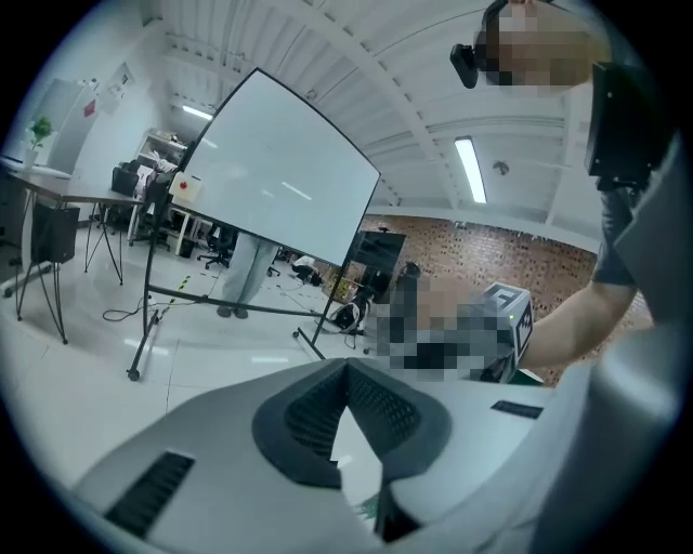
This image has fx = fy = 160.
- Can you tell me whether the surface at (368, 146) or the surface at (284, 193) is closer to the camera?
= surface at (284, 193)
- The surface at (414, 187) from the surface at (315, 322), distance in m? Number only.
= 4.27
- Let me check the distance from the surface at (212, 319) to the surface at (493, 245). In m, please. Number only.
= 5.07
